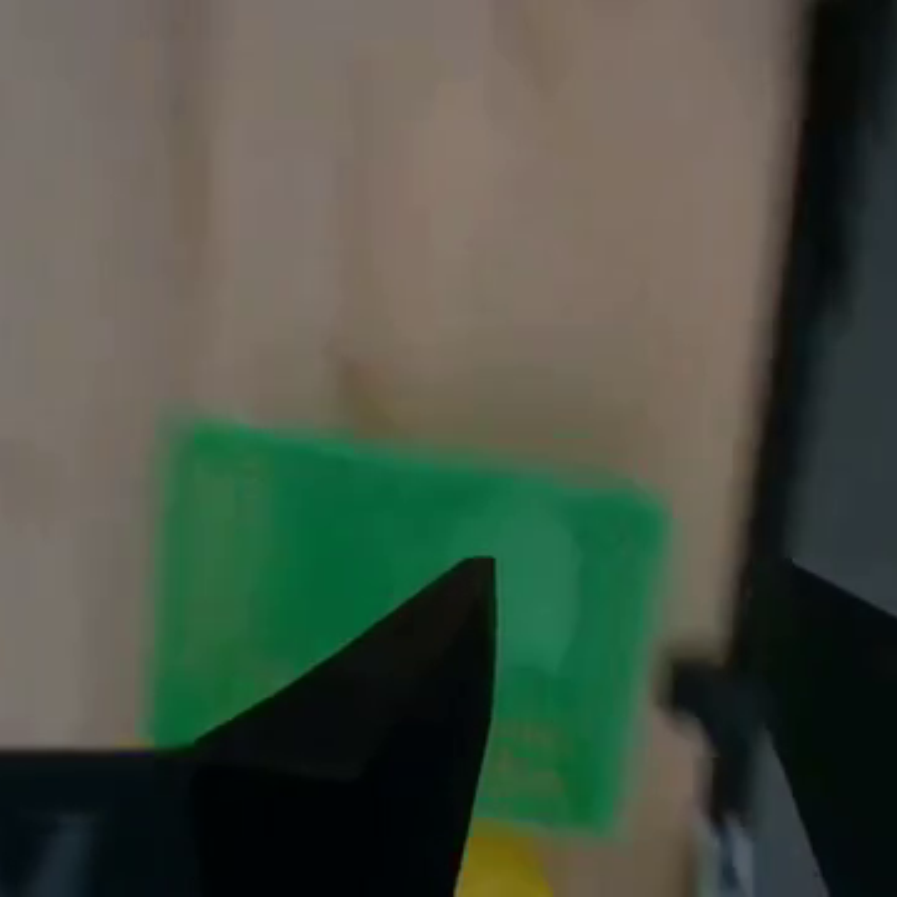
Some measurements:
| required lateral move for the green basket at <317, 524> | Left |
| forward reach from fingertips to the green basket at <317, 524> | 0.174 meters |
